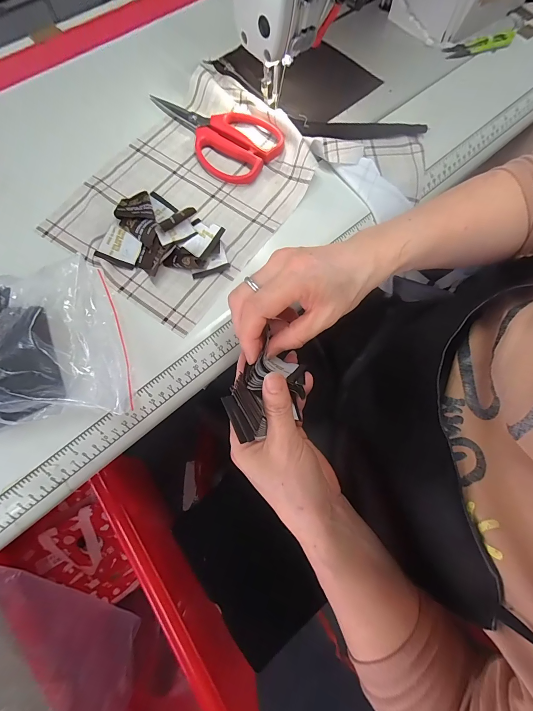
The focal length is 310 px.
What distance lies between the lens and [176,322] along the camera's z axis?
297 millimetres

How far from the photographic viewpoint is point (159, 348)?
0.290m

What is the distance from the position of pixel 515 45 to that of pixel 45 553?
123.3 centimetres

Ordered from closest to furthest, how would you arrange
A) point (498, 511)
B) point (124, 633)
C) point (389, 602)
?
1. point (498, 511)
2. point (389, 602)
3. point (124, 633)

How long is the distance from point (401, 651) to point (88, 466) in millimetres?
276

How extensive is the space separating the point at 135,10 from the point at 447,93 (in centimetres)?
43.9

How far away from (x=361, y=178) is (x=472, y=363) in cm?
24.2

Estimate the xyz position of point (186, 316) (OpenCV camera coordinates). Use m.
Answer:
(-0.078, -0.038, 0.300)

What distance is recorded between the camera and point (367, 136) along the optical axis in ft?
1.247

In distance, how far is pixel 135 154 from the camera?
0.361m

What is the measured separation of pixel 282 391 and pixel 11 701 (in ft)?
1.016

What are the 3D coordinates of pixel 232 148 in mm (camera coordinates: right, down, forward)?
(-39, -237, 352)

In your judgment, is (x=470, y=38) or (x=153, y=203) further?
(x=470, y=38)

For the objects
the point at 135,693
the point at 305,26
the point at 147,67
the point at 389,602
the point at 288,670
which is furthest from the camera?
the point at 288,670

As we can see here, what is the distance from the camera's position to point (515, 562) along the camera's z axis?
0.528 feet

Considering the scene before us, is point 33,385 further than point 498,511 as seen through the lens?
Yes

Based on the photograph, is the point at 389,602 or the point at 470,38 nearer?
the point at 389,602

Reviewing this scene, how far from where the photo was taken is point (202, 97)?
1.242 feet

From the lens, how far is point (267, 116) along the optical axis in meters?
0.361

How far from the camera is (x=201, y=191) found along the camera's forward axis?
34.7 centimetres

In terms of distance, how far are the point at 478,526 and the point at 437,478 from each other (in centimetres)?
3.5

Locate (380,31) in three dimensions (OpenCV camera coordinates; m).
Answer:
(0.164, -0.469, 0.443)

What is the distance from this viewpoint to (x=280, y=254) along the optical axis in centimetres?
22.4
